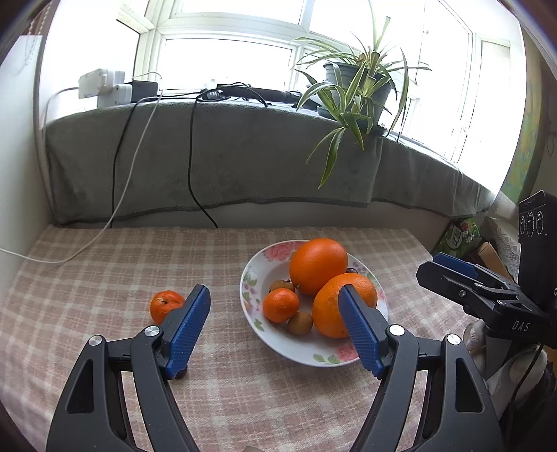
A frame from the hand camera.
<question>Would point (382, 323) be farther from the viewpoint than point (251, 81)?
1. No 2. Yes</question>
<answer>1.</answer>
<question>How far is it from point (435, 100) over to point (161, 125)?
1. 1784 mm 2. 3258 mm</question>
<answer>1.</answer>
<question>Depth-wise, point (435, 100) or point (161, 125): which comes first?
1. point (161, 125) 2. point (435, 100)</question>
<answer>1.</answer>
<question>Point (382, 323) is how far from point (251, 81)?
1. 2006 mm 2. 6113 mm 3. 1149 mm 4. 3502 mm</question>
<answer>3.</answer>
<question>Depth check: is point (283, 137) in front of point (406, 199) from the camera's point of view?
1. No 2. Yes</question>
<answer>2.</answer>
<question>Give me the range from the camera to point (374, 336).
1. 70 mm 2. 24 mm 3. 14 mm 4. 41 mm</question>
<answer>1.</answer>
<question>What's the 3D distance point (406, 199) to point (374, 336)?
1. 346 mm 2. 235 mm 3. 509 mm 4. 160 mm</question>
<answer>3.</answer>
